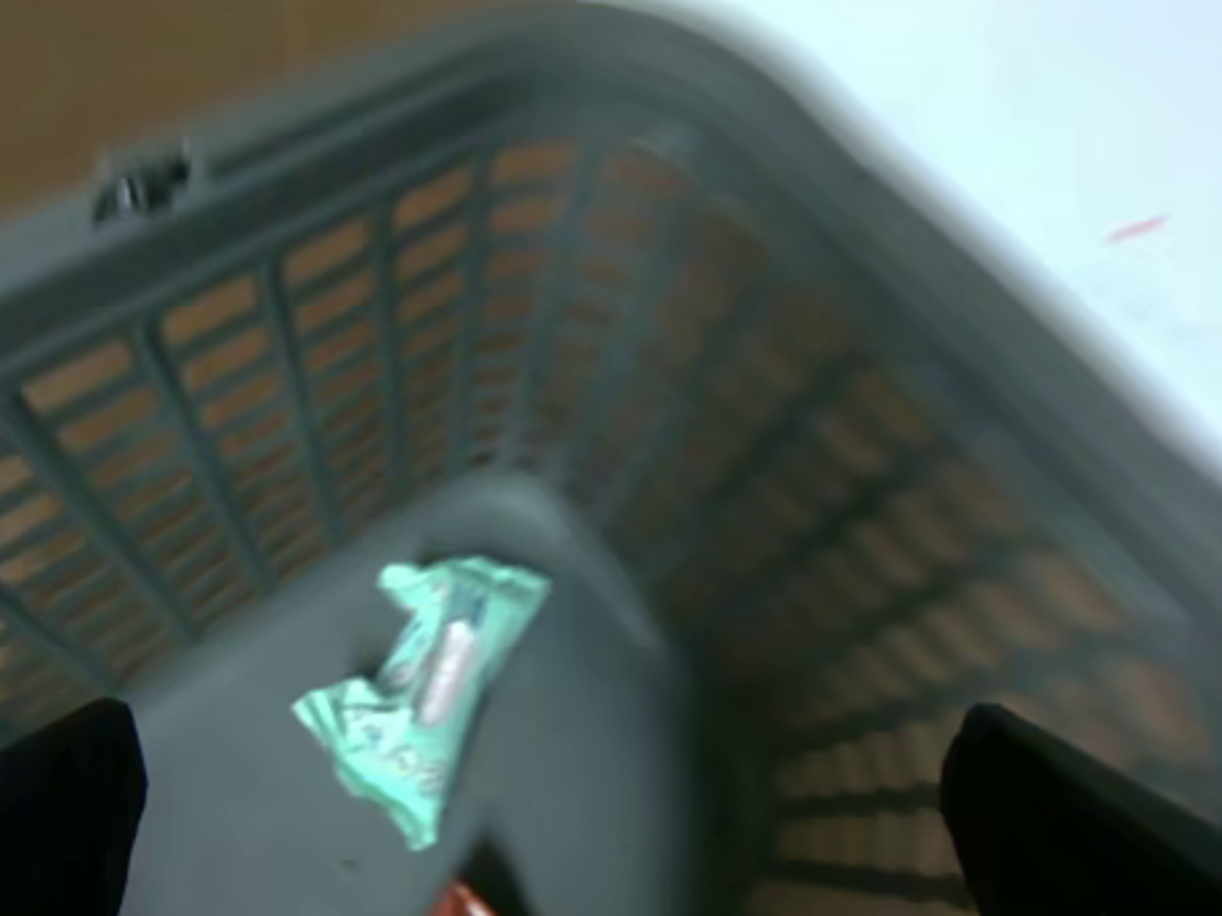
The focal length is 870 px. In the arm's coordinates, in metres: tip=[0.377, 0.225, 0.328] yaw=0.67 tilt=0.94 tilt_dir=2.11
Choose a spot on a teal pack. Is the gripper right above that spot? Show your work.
Teal pack: pixel (387, 722)
Going straight down, the gripper lands at: (405, 851)
Gap right in the picture ≈ -0.013 m
Gap up in the picture ≈ 0.047 m
Picture right, in the arm's axes = (cos(yaw), sin(yaw)) = (cos(0.67), sin(0.67)) = (0.784, 0.621)
Picture up, in the arm's axes = (-sin(yaw), cos(yaw)) = (-0.621, 0.784)
Move = gap right * picture right + gap up * picture up = -0.013 * (0.784, 0.621) + 0.047 * (-0.621, 0.784) = (-0.039, 0.029) m
Target = tip + move = (0.377, 0.225) + (-0.039, 0.029) = (0.338, 0.254) m
Length of the move = sqrt((-0.039)^2 + 0.029^2) = 0.049 m
Lined up (within 0.02 m)? 0.049 >= 0.02, so no
